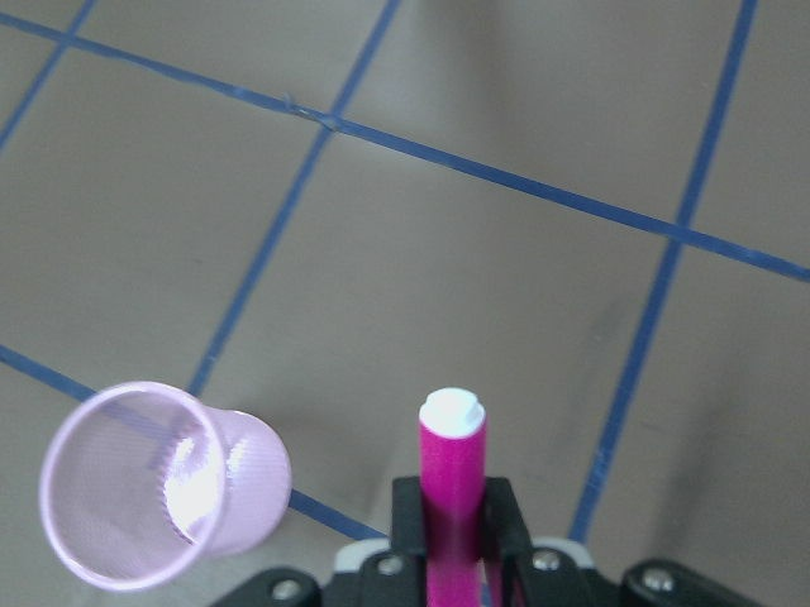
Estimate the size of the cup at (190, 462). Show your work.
Real span ~ 12.3 cm
Opposite edges: (42, 521), (273, 431)
Span in pixels = sqrt((273 - 42)**2 + (521 - 431)**2) = 248 px
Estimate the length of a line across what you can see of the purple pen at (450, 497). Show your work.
Real span ~ 1.5 cm
Opposite edges: (423, 497), (482, 497)
Span in pixels = 482 - 423 = 59 px
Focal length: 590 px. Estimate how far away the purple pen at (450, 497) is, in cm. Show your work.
Distance = focal length * real span / span in pixels = 590 * 1.5 / 59 = 15.0 cm
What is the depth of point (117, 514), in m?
0.305
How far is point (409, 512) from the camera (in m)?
0.137
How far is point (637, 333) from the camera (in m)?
0.349
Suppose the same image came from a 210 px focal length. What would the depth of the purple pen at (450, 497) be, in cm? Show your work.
Distance = focal length * real span / span in pixels = 210 * 1.5 / 59 = 5.3 cm
